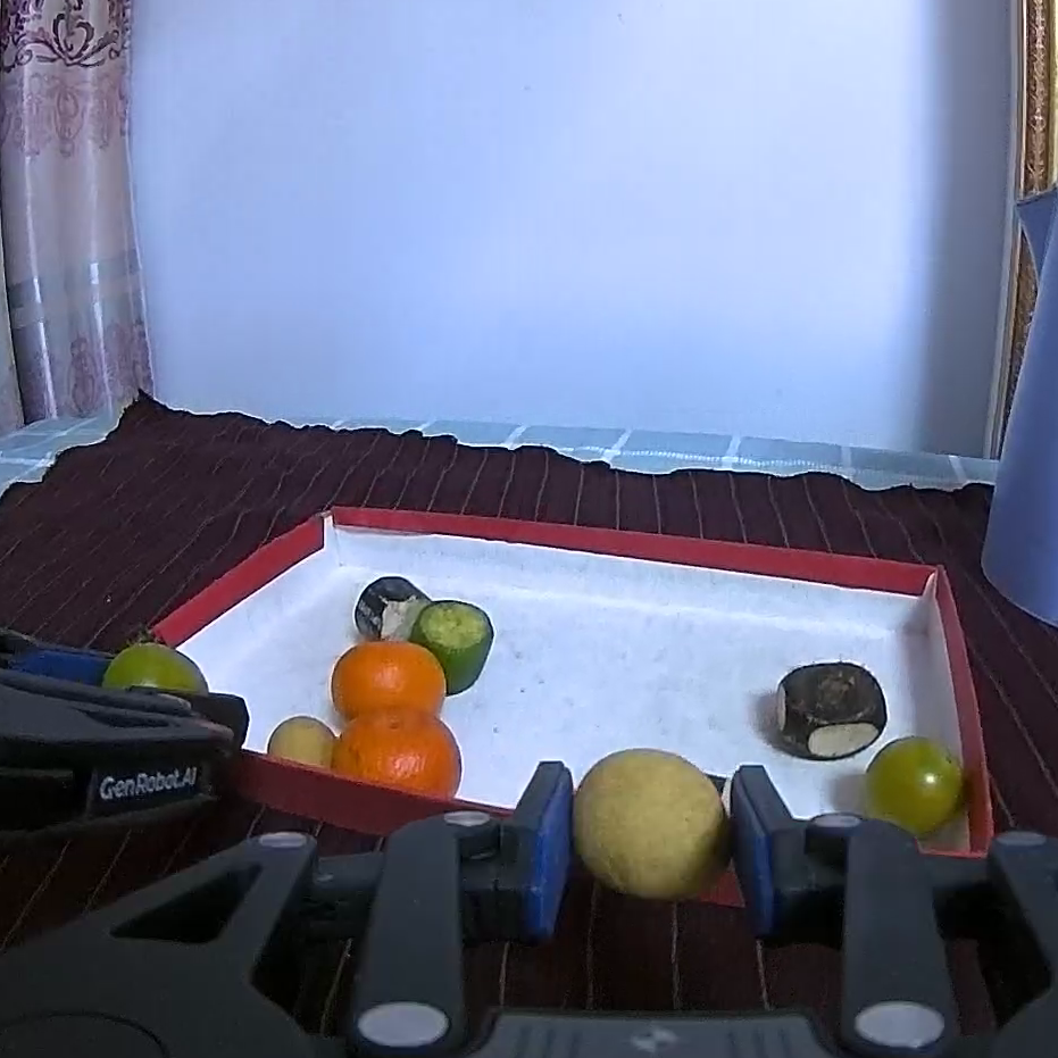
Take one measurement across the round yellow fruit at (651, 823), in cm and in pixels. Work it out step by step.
Real span ≈ 2.5 cm
Edges: (651, 749), (651, 899)
Apparent span = 899 - 749 = 150 px
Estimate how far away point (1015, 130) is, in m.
0.63
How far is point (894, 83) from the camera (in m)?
0.72
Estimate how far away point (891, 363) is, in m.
0.84
